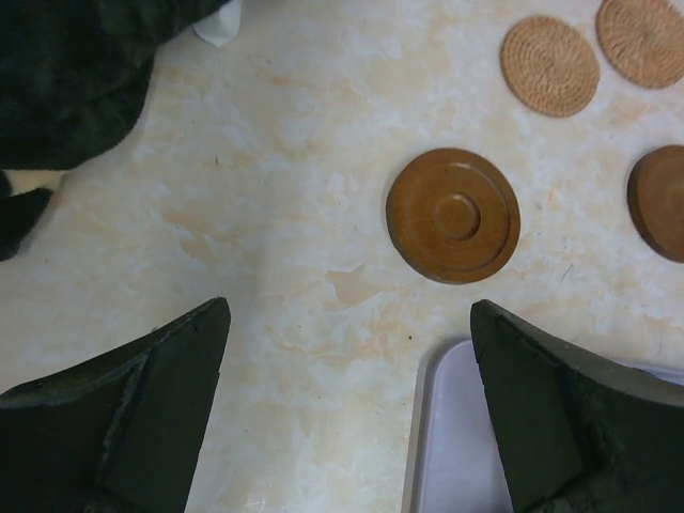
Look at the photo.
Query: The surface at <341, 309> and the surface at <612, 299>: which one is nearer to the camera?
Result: It's the surface at <341, 309>.
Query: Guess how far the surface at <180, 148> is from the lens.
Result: 29.9 centimeters or so.
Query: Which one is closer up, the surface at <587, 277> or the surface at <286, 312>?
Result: The surface at <286, 312>, I think.
